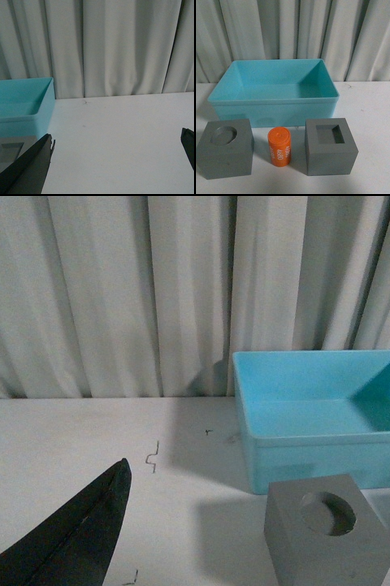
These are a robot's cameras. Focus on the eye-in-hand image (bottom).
Question: Does the round-recess cube at column 323, row 532 appear on the right-hand side relative to the gripper? (Y/N)
Answer: Y

Question: If the end effector travels 210 millimeters straight along where it's pointed, does it stop short of the round-recess cube at column 323, row 532? (Y/N)
Answer: N

